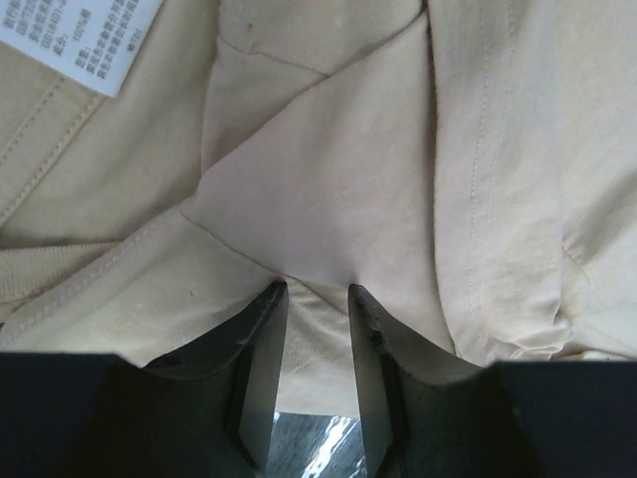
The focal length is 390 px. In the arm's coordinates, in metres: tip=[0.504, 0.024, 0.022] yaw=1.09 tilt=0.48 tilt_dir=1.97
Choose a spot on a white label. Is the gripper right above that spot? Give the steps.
White label: at (87, 39)
Going straight down, the gripper lands at: (313, 290)
Gap right in the image ≈ -0.059 m
Gap up in the image ≈ 0.087 m
Image right, in the arm's axes = (cos(yaw), sin(yaw)) = (cos(1.09), sin(1.09)) = (0.462, 0.887)
Image up, in the arm's axes = (-sin(yaw), cos(yaw)) = (-0.887, 0.462)
Move = gap right × image right + gap up × image up = -0.059 × (0.462, 0.887) + 0.087 × (-0.887, 0.462) = (-0.104, -0.012) m
Target = tip + move = (0.504, 0.024) + (-0.104, -0.012) = (0.400, 0.012) m
Length of the move = √((-0.104)² + (-0.012)²) = 0.105 m
Lined up (within 0.02 m)? 0.105 ≥ 0.02, so no
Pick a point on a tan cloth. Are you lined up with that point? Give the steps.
Tan cloth: at (434, 158)
Going straight down, the gripper lands at: (313, 290)
Gap right in the image ≈ 0.040 m
Gap up in the image ≈ 0.050 m
Image right, in the arm's axes = (cos(yaw), sin(yaw)) = (cos(1.09), sin(1.09)) = (0.462, 0.887)
Image up, in the arm's axes = (-sin(yaw), cos(yaw)) = (-0.887, 0.462)
Move = gap right × image right + gap up × image up = 0.040 × (0.462, 0.887) + 0.050 × (-0.887, 0.462) = (-0.026, 0.059) m
Target = tip + move = (0.504, 0.024) + (-0.026, 0.059) = (0.478, 0.083) m
Length of the move = √((-0.026)² + 0.059²) = 0.064 m
Lined up (within 0.02 m)? 0.064 ≥ 0.02, so no
